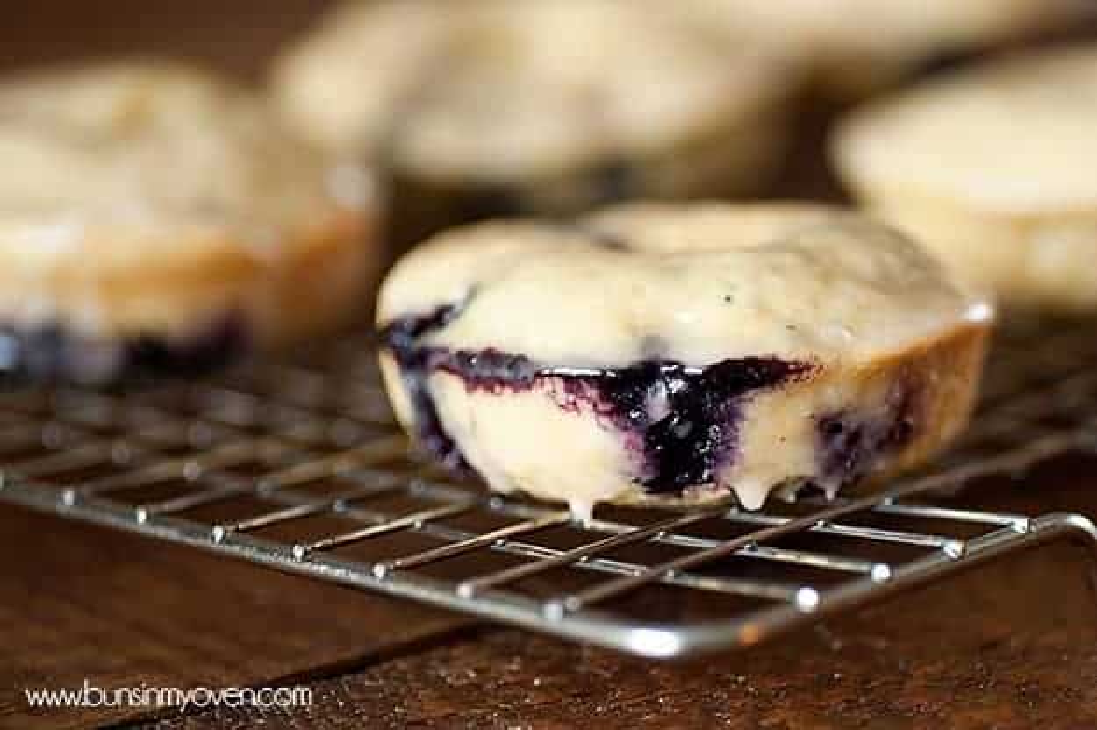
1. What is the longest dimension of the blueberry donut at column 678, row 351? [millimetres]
78 millimetres or so.
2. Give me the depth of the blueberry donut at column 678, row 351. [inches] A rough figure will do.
It's 13 inches away.
